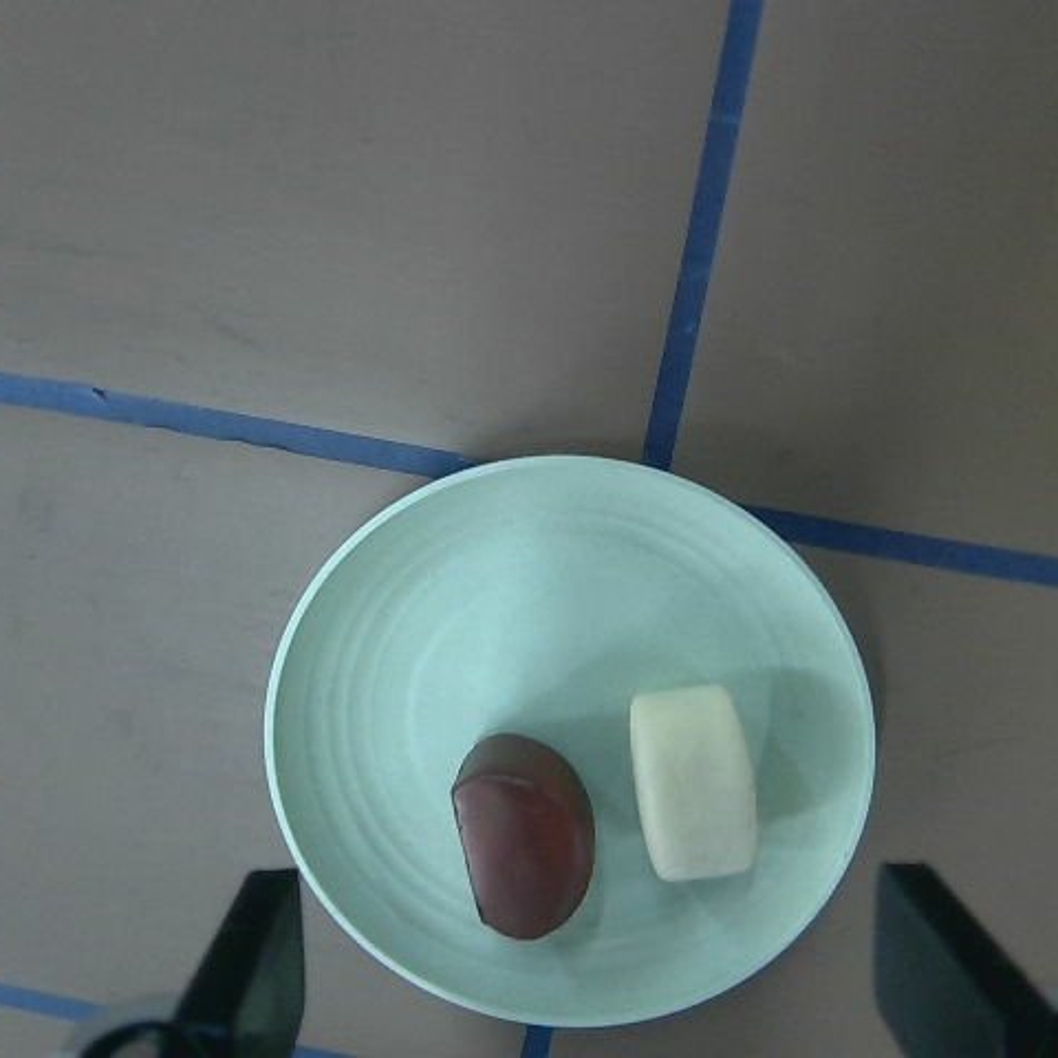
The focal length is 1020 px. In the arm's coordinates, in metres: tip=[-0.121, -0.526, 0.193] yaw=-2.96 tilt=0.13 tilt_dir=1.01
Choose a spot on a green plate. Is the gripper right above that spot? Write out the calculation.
Green plate: pixel (530, 594)
Going straight down, the gripper lands at: (589, 589)
Gap right in the image: about -0.020 m
Gap up in the image: about -0.001 m
Image right, in the arm's axes = (cos(yaw), sin(yaw)) = (cos(-2.96), sin(-2.96)) = (-0.984, -0.181)
Image up, in the arm's axes = (-sin(yaw), cos(yaw)) = (0.181, -0.984)
Move = gap right * image right + gap up * image up = -0.020 * (-0.984, -0.181) + (-0.001) * (0.181, -0.984) = (0.019, 0.005) m
Goal = tip + move = (-0.121, -0.526) + (0.019, 0.005) = (-0.102, -0.521) m
Length of the move = sqrt(0.019^2 + 0.005^2) = 0.01965 m
Lined up (within 0.02 m)? 0.01965 < 0.02, so yes
